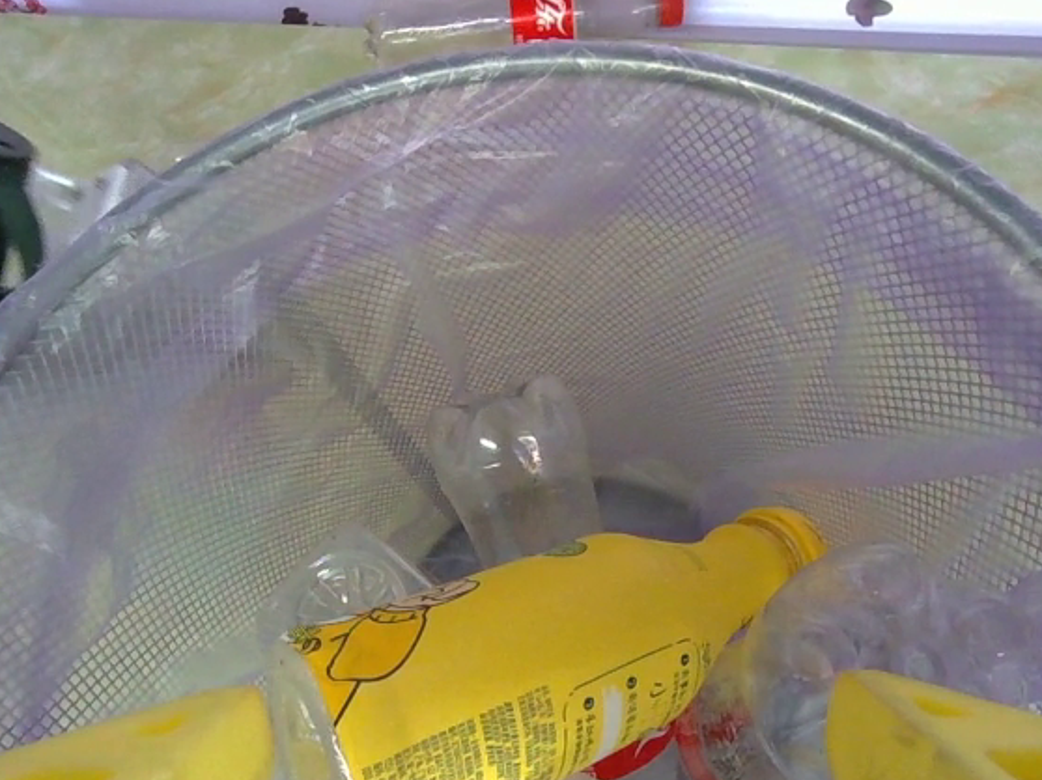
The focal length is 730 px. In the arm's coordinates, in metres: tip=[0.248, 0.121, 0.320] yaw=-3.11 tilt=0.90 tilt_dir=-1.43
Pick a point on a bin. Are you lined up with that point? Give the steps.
Bin: at (211, 400)
Going straight down, the gripper lands at: (611, 749)
Offset right in the picture ~ -0.111 m
Offset up in the picture ~ 0.098 m
Picture right, in the arm's axes = (cos(yaw), sin(yaw)) = (cos(-3.11), sin(-3.11)) = (-1.000, -0.032)
Picture up, in the arm's axes = (-sin(yaw), cos(yaw)) = (0.032, -1.000)
Move = offset right * picture right + offset up * picture up = -0.111 * (-1.000, -0.032) + 0.098 * (0.032, -1.000) = (0.114, -0.094) m
New position = tip + move = (0.248, 0.121) + (0.114, -0.094) = (0.362, 0.027) m
Length of the move = sqrt(0.114**2 + (-0.094)**2) = 0.148 m
Lined up (within 0.02 m)? 0.148 >= 0.02, so no
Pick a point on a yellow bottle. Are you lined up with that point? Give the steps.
Yellow bottle: at (430, 708)
Going straight down, the gripper lands at: (611, 749)
Offset right in the picture ~ -0.042 m
Offset up in the picture ~ 0.009 m
Picture right, in the arm's axes = (cos(yaw), sin(yaw)) = (cos(-3.11), sin(-3.11)) = (-1.000, -0.032)
Picture up, in the arm's axes = (-sin(yaw), cos(yaw)) = (0.032, -1.000)
Move = offset right * picture right + offset up * picture up = -0.042 * (-1.000, -0.032) + 0.009 * (0.032, -1.000) = (0.042, -0.008) m
New position = tip + move = (0.248, 0.121) + (0.042, -0.008) = (0.290, 0.113) m
Length of the move = sqrt(0.042**2 + (-0.008)**2) = 0.043 m
Lined up (within 0.02 m)? 0.043 >= 0.02, so no
